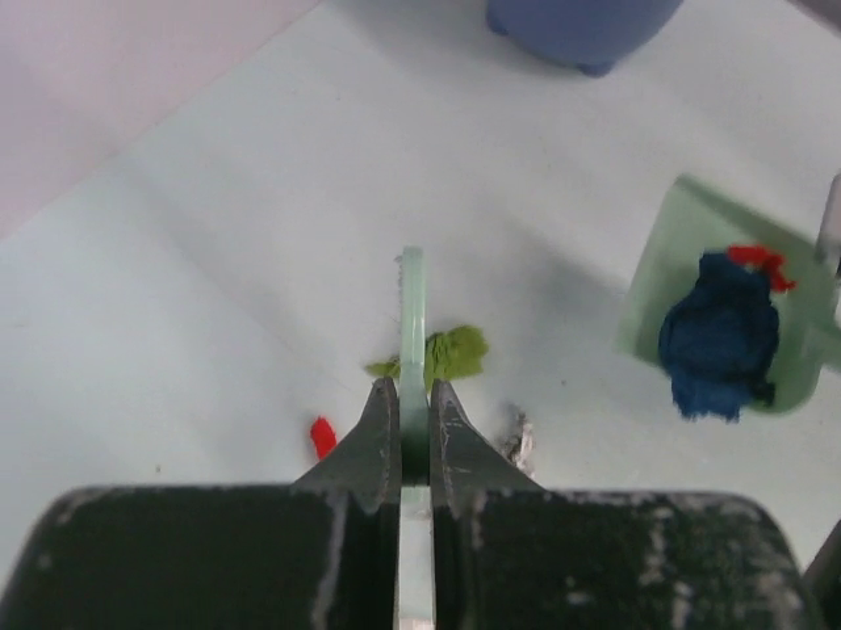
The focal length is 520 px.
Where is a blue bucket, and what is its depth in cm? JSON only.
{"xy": [582, 33], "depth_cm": 48.2}
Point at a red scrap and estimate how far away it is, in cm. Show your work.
Position in the image: (757, 256)
Endpoints: (740, 245), (796, 287)
Size in pixels = sqrt((796 - 740)**2 + (287 - 245)**2) = 70 px
Actual size ~ 4.9 cm
Distance = focal length * actual size / size in pixels = 520 * 4.9 / 70 = 36.4 cm
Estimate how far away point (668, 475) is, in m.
0.437
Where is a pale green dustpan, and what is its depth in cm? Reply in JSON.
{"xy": [699, 219], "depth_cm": 36.4}
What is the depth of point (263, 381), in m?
0.437
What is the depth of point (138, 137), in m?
0.487
